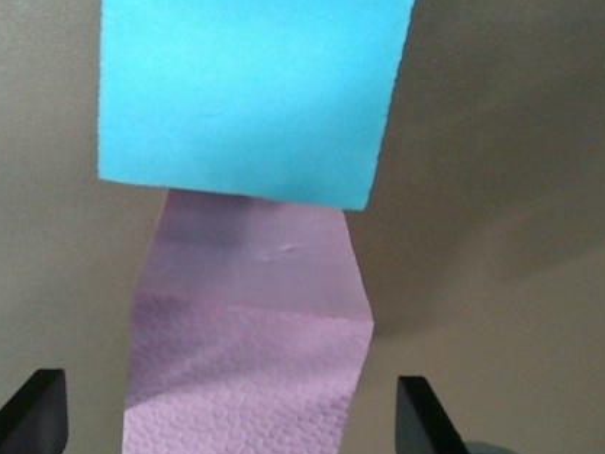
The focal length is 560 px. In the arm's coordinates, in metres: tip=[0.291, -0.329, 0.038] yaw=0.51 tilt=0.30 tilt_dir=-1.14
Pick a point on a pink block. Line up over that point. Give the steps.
Pink block: pixel (247, 360)
Going straight down, the gripper lands at: (231, 403)
Error right in the picture ≈ 0.007 m
Error up in the picture ≈ 0.028 m
Picture right, in the arm's axes = (cos(yaw), sin(yaw)) = (cos(0.51), sin(0.51)) = (0.873, 0.488)
Picture up, in the arm's axes = (-sin(yaw), cos(yaw)) = (-0.488, 0.873)
Move = error right * picture right + error up * picture up = 0.007 * (0.873, 0.488) + 0.028 * (-0.488, 0.873) = (-0.008, 0.028) m
Goal = tip + move = (0.291, -0.329) + (-0.008, 0.028) = (0.283, -0.301) m
Distance to move = sqrt((-0.008)^2 + 0.028^2) = 0.029 m
Lined up before moving (within 0.02 m)? 0.029 >= 0.02, so no
